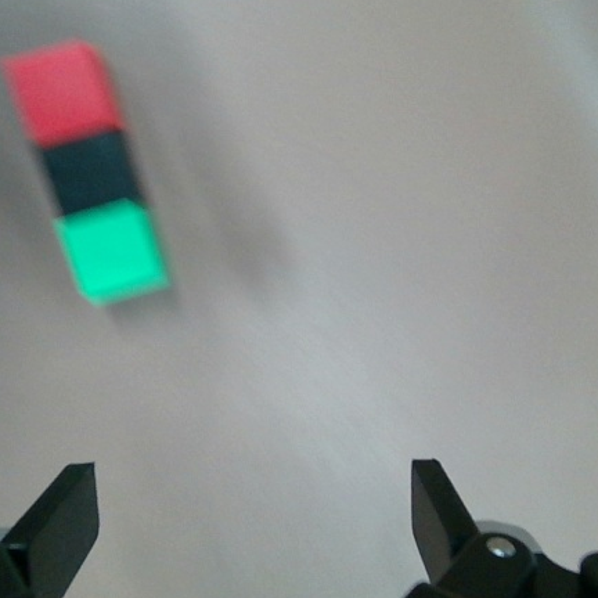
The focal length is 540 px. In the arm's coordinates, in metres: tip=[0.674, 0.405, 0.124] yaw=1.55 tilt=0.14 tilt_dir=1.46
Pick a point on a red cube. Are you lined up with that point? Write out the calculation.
Red cube: at (58, 90)
Spot straight below the gripper: (234, 357)
Offset right in the picture: about -0.071 m
Offset up in the picture: about 0.129 m
Picture right, in the arm's axes = (cos(yaw), sin(yaw)) = (cos(1.55), sin(1.55)) = (0.021, 1.000)
Picture up, in the arm's axes = (-sin(yaw), cos(yaw)) = (-1.000, 0.021)
Move = offset right * picture right + offset up * picture up = -0.071 * (0.021, 1.000) + 0.129 * (-1.000, 0.021) = (-0.130, -0.068) m
New position = tip + move = (0.674, 0.405) + (-0.130, -0.068) = (0.544, 0.337) m
Length of the move = sqrt((-0.130)^2 + (-0.068)^2) = 0.147 m
Lined up (within 0.02 m)? 0.147 >= 0.02, so no
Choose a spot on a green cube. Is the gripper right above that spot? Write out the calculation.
Green cube: at (114, 252)
Spot straight below the gripper: (234, 357)
Offset right in the picture: about -0.052 m
Offset up in the picture: about 0.061 m
Picture right, in the arm's axes = (cos(yaw), sin(yaw)) = (cos(1.55), sin(1.55)) = (0.021, 1.000)
Picture up, in the arm's axes = (-sin(yaw), cos(yaw)) = (-1.000, 0.021)
Move = offset right * picture right + offset up * picture up = -0.052 * (0.021, 1.000) + 0.061 * (-1.000, 0.021) = (-0.062, -0.051) m
New position = tip + move = (0.674, 0.405) + (-0.062, -0.051) = (0.612, 0.354) m
Length of the move = sqrt((-0.062)^2 + (-0.051)^2) = 0.080 m
Lined up (within 0.02 m)? 0.080 >= 0.02, so no
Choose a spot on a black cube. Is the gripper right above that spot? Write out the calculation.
Black cube: at (93, 170)
Spot straight below the gripper: (234, 357)
Offset right in the picture: about -0.059 m
Offset up in the picture: about 0.096 m
Picture right, in the arm's axes = (cos(yaw), sin(yaw)) = (cos(1.55), sin(1.55)) = (0.021, 1.000)
Picture up, in the arm's axes = (-sin(yaw), cos(yaw)) = (-1.000, 0.021)
Move = offset right * picture right + offset up * picture up = -0.059 * (0.021, 1.000) + 0.096 * (-1.000, 0.021) = (-0.097, -0.057) m
New position = tip + move = (0.674, 0.405) + (-0.097, -0.057) = (0.577, 0.348) m
Length of the move = sqrt((-0.097)^2 + (-0.057)^2) = 0.113 m
Lined up (within 0.02 m)? 0.113 >= 0.02, so no
